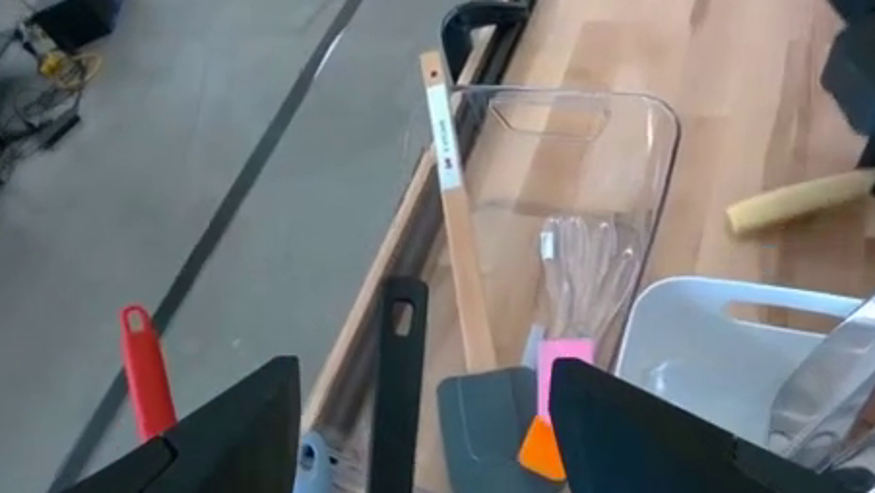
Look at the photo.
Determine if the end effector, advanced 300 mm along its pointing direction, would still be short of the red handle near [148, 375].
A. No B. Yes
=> A
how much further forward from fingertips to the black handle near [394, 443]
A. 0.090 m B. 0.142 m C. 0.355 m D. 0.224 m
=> B
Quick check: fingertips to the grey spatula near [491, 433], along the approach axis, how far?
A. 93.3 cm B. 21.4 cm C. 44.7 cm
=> B
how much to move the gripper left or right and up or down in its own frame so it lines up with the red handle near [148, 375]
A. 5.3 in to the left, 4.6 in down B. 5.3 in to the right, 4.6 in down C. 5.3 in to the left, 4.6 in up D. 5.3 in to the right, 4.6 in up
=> A
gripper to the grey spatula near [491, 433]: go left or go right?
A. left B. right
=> B
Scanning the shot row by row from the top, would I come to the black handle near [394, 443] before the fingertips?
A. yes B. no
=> B
